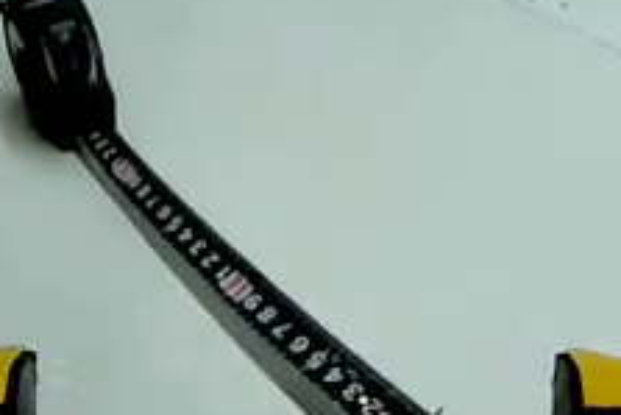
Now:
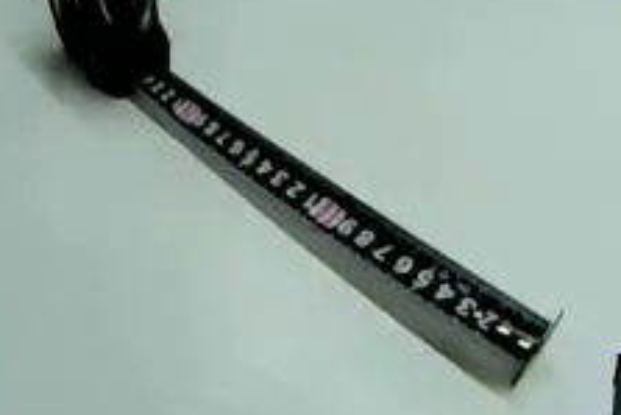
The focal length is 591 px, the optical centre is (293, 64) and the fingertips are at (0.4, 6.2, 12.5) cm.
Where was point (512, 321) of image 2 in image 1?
[395, 410]
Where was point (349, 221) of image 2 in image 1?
[255, 296]
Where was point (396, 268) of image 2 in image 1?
[292, 347]
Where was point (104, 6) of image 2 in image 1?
[50, 65]
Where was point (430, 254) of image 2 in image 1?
[324, 337]
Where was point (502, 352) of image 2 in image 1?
out of view
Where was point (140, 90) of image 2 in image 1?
[85, 145]
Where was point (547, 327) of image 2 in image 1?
out of view
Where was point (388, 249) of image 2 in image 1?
[287, 327]
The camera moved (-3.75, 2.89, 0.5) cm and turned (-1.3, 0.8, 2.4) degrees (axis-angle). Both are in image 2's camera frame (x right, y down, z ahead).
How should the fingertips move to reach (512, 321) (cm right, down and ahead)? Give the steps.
Same point in image 1: (395, 410)
Lens distortion: too large to triangulate
Depth: about 18.3 cm
Right of the camera: about 7.7 cm
Down from the camera: about 9.0 cm
From the fingertips = (right, down, depth) - fingertips = (7.7, 9.0, 18.3) - (0.4, 6.2, 12.5) = (7.3, 2.8, 5.8) cm
Would closing now pinch that exact spot? no
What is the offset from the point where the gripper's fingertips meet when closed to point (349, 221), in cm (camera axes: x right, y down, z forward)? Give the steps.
Same point in image 1: (255, 296)
Lens distortion: large, but it has little effect on this depth
Without the rotation = (255, 296) rotated by (1.3, -0.8, -2.4) degrees = (256, 282)
Disparity in x = 256 - 349 = -93 px
Pixels from centre = 256 - 293 = -37 px
Depth = (focal length * move right - pixels from centre * move ahead) / disparity = (591 * (-3.75) - (-37) * 0.5) / (-93) = (-2216.25 - (-18.5)) / (-93) = -2197.75 / (-93) = 23.6 cm
Right of the camera: about 2.3 cm
Down from the camera: about 6.5 cm
From the fingertips = (right, down, depth) - fingertips = (2.3, 6.5, 23.6) - (0.4, 6.2, 12.5) = (1.9, 0.3, 11.1) cm
Would closing now pinch that exact spot? no
